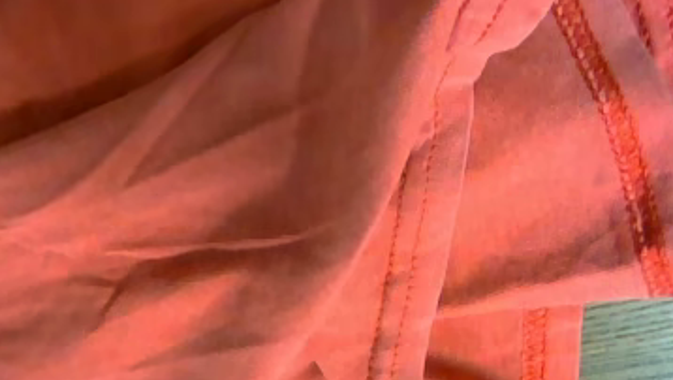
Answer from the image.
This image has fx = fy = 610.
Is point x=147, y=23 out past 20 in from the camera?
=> No.
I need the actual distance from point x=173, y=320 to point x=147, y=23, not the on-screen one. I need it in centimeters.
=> I'd say 9.1 cm.
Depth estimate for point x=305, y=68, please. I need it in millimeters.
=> It's roughly 164 mm from the lens.
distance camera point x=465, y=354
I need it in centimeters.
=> I'd say 18.4 cm.
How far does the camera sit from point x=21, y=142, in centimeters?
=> 18.4 cm or so.
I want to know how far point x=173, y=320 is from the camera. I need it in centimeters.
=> About 18.7 cm from the camera.
